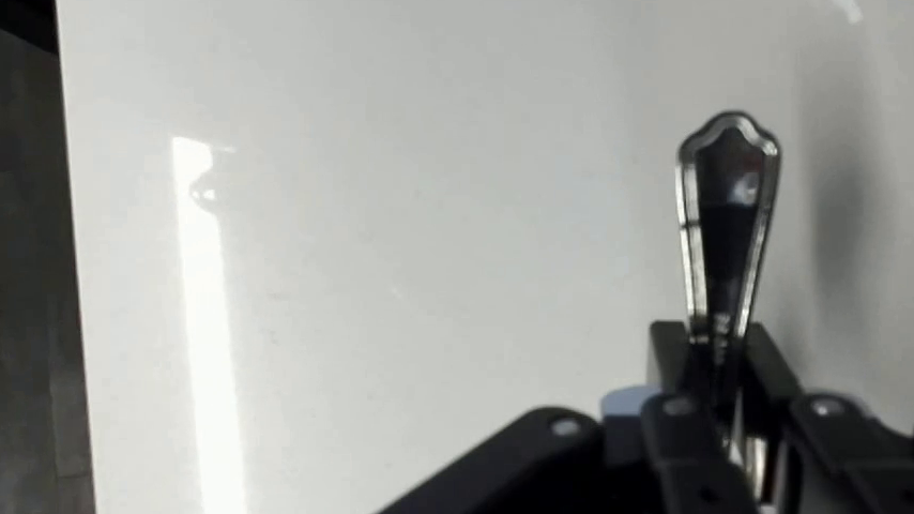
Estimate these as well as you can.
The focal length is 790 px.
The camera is 215mm above the table.
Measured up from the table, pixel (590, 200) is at 0mm.
